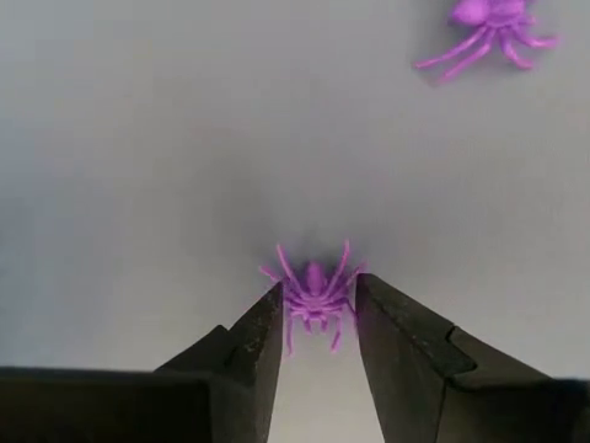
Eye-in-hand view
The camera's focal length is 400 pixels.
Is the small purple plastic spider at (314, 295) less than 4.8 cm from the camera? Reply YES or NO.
NO
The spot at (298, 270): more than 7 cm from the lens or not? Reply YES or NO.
YES
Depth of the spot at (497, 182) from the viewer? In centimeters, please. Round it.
10 cm
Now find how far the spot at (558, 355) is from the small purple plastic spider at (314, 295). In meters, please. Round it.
0.07 m
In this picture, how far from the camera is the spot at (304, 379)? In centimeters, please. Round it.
12 cm
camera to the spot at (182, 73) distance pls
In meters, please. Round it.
0.09 m
